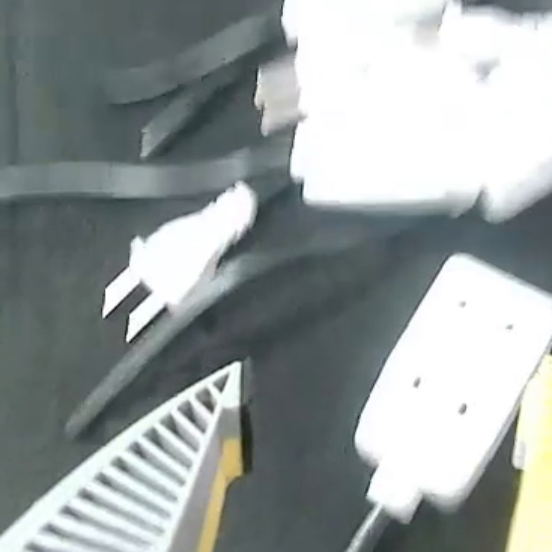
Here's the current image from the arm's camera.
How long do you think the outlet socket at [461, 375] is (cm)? close to 6.5 centimeters
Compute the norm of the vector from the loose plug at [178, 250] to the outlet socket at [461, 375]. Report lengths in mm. 91 millimeters or so.
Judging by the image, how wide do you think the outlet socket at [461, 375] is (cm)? Around 3.2 centimeters, I'd say.
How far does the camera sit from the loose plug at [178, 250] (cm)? About 20.6 centimeters from the camera.
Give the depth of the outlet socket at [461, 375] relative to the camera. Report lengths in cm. 16.2 centimeters from the camera.
